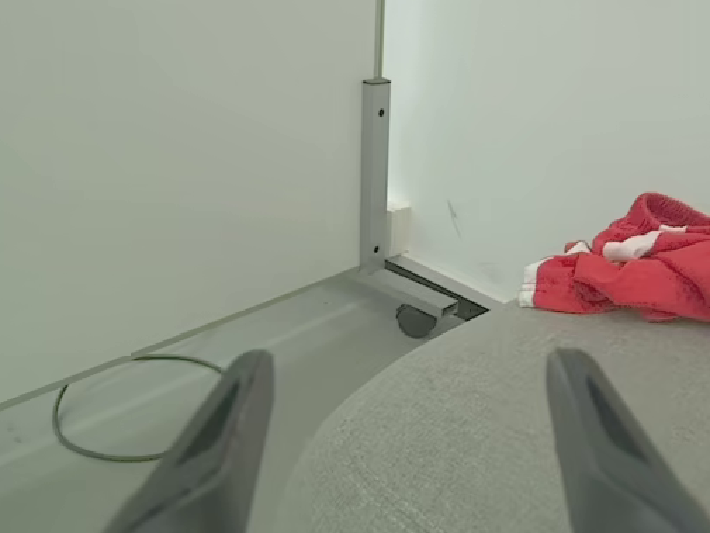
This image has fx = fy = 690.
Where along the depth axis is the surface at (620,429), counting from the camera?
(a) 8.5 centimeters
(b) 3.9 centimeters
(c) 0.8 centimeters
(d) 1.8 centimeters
(a) 8.5 centimeters
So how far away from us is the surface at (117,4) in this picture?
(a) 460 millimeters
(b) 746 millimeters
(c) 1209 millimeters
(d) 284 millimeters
(b) 746 millimeters
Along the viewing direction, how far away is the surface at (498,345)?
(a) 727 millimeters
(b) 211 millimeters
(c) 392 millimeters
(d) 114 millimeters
(c) 392 millimeters
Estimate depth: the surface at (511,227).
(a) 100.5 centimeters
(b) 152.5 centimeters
(a) 100.5 centimeters
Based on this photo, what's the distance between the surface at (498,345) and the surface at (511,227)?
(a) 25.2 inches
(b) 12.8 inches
(a) 25.2 inches
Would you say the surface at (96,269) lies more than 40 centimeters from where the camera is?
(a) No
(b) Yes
(b) Yes
